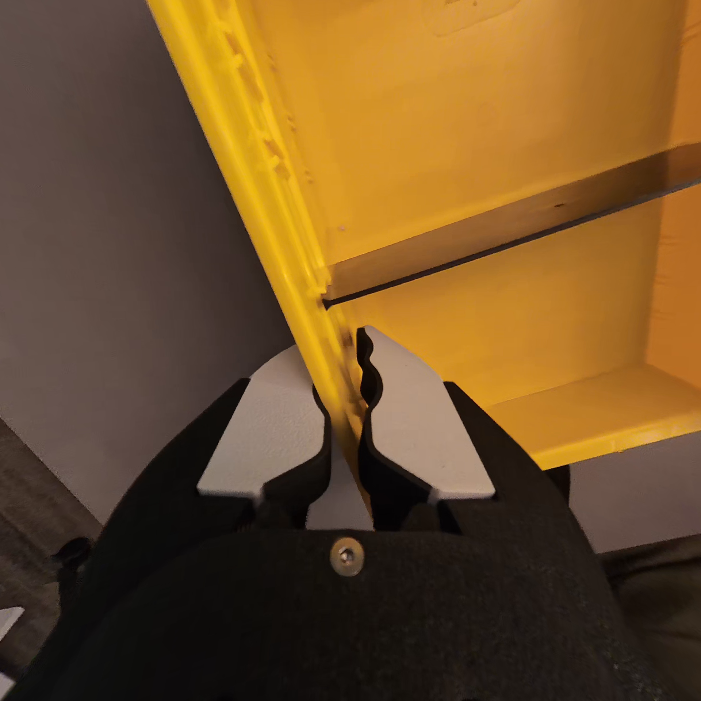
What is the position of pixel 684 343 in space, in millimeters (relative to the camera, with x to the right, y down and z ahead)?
(201, -4, 177)

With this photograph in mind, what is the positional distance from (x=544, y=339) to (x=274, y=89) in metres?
0.201

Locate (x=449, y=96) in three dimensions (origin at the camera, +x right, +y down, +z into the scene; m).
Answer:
(0.046, -0.117, 0.136)

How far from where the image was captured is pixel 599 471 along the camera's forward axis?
25.2 cm

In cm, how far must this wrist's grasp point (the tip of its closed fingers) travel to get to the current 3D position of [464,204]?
9.4

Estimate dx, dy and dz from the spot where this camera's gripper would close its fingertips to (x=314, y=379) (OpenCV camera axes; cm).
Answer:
(-1.0, 1.7, -5.2)

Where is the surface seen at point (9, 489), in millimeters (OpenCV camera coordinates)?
(-1353, 550, 1167)

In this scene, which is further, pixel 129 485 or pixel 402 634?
pixel 129 485

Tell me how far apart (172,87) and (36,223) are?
0.103 meters

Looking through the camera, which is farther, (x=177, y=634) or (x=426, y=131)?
(x=426, y=131)

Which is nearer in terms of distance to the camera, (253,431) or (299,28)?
(253,431)

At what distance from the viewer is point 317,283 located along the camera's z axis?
104mm

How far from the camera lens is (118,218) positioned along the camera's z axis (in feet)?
0.516

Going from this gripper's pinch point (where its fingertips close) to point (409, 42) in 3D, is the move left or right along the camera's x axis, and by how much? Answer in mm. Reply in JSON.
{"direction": "right", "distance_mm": 26}

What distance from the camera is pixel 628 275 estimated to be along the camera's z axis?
17.9cm

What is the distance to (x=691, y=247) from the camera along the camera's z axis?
16.1 cm

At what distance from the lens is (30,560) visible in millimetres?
1347

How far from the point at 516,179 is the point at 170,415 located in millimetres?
259

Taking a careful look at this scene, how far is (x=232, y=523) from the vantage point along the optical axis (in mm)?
57

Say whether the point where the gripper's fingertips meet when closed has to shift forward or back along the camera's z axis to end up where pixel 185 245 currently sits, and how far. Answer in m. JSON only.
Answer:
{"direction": "forward", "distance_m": 0.020}

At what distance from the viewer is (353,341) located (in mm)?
153

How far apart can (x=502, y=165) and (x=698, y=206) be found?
0.104 metres

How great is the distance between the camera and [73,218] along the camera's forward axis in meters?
0.156

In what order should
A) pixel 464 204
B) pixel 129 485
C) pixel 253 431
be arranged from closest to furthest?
pixel 253 431 → pixel 464 204 → pixel 129 485

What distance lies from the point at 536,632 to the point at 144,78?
0.224 m

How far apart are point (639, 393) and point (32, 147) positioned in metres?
0.363

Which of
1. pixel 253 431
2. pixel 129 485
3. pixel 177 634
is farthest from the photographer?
pixel 129 485
